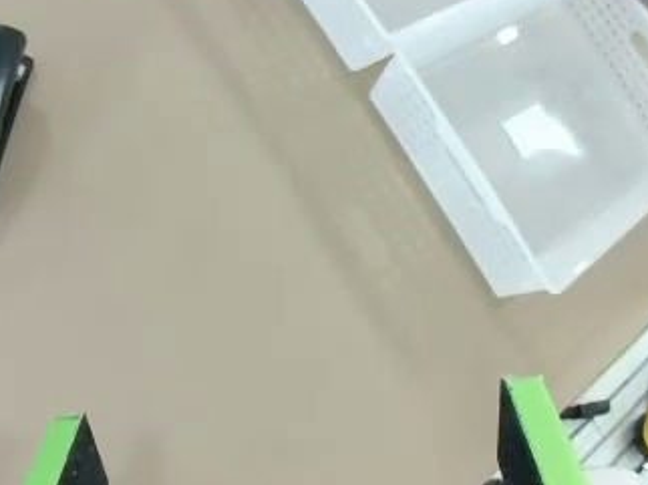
measured depth of the spot at pixel x=19, y=473:
41.3 centimetres
depth separation the spot at pixel x=9, y=47 to the spot at pixel x=288, y=93:
13.2 centimetres
the spot at pixel x=389, y=107 observed depth:
56.1 centimetres
the spot at pixel x=361, y=280 depth value:
53.4 centimetres
range to the spot at pixel x=469, y=451:
52.9 centimetres
the spot at pixel x=564, y=27 z distance from camera:
68.5 centimetres
